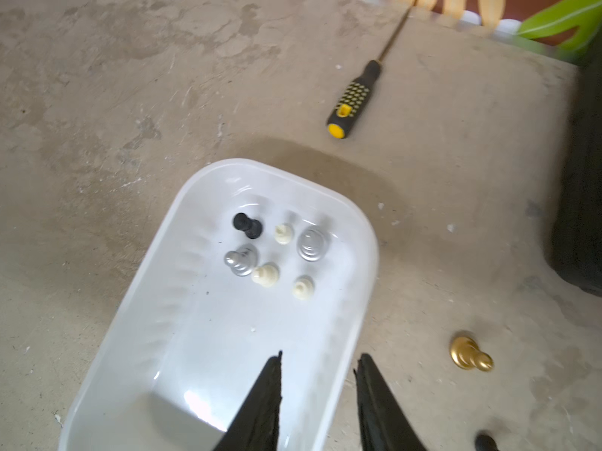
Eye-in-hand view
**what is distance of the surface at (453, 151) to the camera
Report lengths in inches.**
10.3

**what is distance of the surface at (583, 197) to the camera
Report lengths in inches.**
7.9

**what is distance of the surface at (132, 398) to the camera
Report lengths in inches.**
8.6

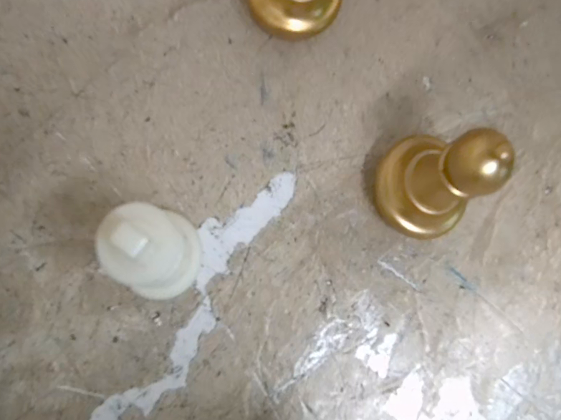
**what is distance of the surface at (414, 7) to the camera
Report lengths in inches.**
5.4

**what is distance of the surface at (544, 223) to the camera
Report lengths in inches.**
5.3

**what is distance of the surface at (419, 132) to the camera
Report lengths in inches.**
5.2

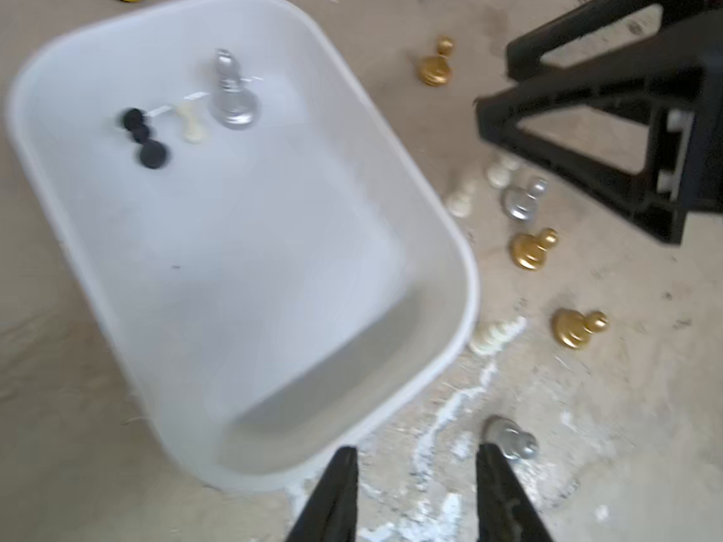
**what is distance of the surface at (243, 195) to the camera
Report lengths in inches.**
11.5

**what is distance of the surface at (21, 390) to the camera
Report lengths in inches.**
10.0

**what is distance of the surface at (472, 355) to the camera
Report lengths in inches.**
11.0

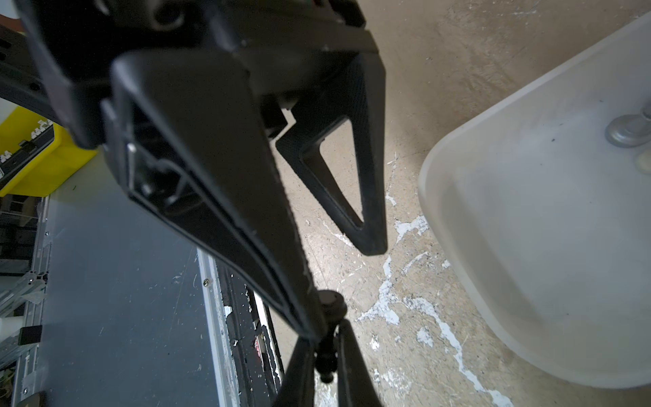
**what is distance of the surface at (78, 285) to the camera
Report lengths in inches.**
17.6

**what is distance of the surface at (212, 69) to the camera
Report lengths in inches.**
1.8

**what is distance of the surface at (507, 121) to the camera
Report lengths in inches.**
7.3

